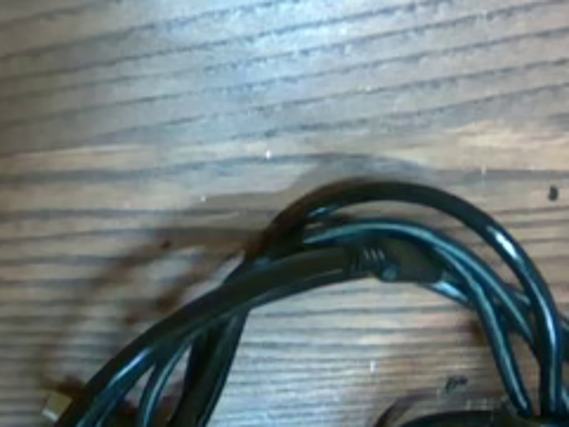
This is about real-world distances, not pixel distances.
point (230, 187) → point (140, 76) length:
3.6cm.
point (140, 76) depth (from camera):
18.3cm.
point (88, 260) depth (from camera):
19.1cm.
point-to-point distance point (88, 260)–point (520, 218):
11.1cm.
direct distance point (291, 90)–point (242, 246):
4.1cm.
